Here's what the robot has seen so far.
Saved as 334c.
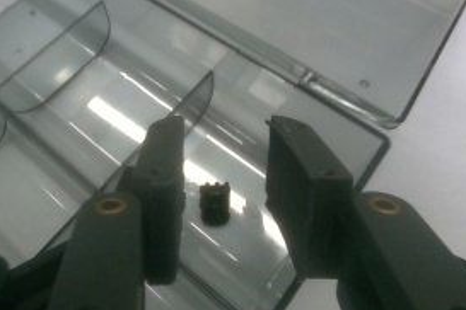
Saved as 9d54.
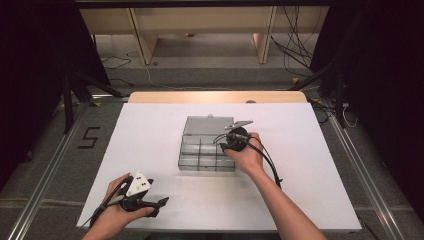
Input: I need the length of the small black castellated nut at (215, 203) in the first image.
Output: about 0.6 in
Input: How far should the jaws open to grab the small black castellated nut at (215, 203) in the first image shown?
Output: about 0.4 in
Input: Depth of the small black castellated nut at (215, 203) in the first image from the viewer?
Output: about 5.3 in
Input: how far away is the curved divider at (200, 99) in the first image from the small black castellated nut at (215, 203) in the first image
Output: about 1.6 in
